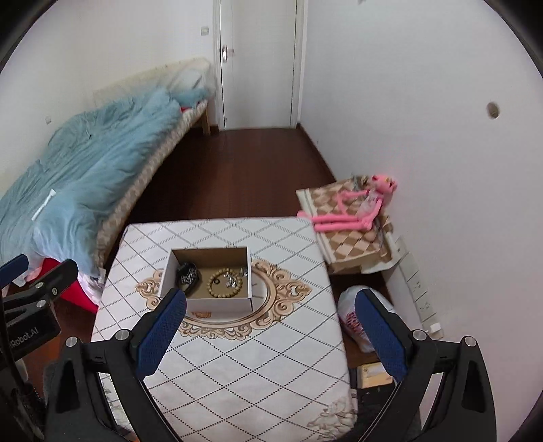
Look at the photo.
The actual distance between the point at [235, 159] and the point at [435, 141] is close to 1.584 m.
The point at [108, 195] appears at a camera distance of 0.571 m.
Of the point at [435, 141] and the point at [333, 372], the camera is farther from the point at [435, 141].
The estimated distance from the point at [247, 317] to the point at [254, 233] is 0.233 m.
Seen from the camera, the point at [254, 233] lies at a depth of 0.564 m.
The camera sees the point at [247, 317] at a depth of 0.405 m.
